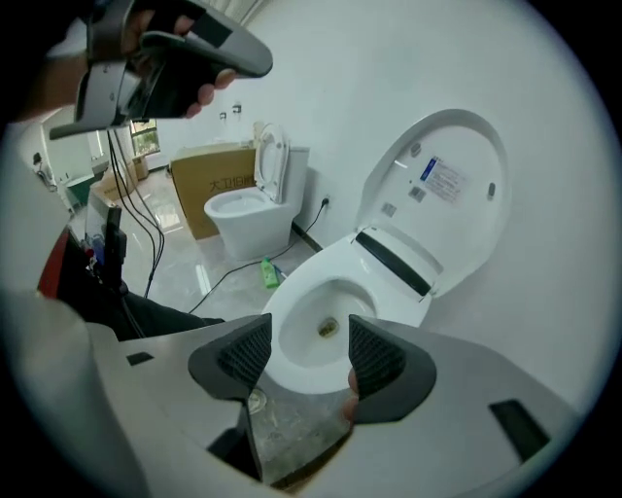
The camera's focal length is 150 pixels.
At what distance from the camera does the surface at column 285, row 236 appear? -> 110.5 cm
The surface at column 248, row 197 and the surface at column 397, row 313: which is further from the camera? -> the surface at column 248, row 197
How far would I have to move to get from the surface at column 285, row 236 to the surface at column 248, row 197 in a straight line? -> 40.3 cm
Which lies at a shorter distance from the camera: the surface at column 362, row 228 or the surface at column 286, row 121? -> the surface at column 362, row 228
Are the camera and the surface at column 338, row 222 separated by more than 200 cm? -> no
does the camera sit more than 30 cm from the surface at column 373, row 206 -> yes
